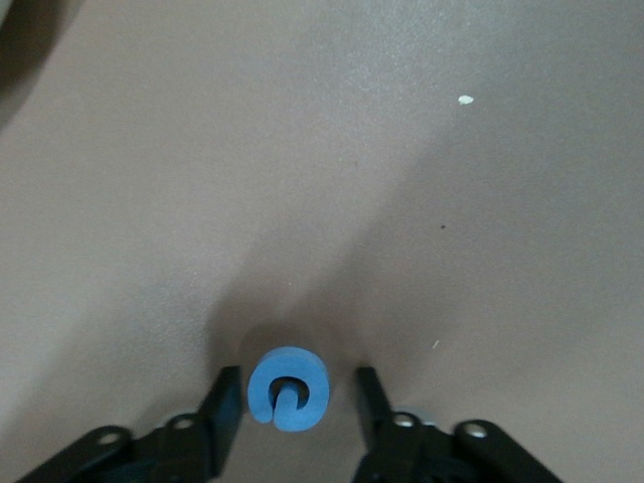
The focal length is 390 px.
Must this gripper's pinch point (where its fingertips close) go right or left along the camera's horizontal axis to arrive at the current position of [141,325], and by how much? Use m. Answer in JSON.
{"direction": "left", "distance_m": 0.063}

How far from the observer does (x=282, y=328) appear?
0.507 feet

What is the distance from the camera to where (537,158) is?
0.144 metres

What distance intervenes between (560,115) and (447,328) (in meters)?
0.090

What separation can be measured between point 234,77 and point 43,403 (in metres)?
0.155

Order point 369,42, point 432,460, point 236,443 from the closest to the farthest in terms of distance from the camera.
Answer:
point 432,460 < point 369,42 < point 236,443

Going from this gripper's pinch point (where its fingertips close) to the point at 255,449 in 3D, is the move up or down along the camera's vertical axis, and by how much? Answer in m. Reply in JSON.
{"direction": "down", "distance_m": 0.026}

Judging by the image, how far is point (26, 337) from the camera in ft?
0.519

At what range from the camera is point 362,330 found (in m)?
0.153

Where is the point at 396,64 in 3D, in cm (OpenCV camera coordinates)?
(2.7, -6.5, 14.2)

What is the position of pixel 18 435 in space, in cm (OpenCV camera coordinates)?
(-12.9, 8.1, 16.4)

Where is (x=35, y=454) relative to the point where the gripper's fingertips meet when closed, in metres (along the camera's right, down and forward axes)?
(-0.112, 0.030, 0.001)

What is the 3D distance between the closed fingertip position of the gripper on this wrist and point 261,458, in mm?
34

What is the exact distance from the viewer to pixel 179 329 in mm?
156

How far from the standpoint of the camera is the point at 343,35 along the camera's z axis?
0.141 metres

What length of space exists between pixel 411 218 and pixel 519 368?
0.074 m

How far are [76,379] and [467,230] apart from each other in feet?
0.554

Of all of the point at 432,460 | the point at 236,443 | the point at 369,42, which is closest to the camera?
the point at 432,460

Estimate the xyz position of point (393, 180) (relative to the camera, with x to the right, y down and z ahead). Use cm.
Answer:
(2.6, -2.3, 14.6)

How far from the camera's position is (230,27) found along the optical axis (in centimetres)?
14.2

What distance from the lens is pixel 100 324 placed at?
0.514 feet

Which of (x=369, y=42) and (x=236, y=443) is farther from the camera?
(x=236, y=443)

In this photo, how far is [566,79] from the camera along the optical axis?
140mm

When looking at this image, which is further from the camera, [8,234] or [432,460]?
[8,234]

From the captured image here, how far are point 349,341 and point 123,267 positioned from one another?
9.4 cm

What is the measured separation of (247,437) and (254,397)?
0.028 m
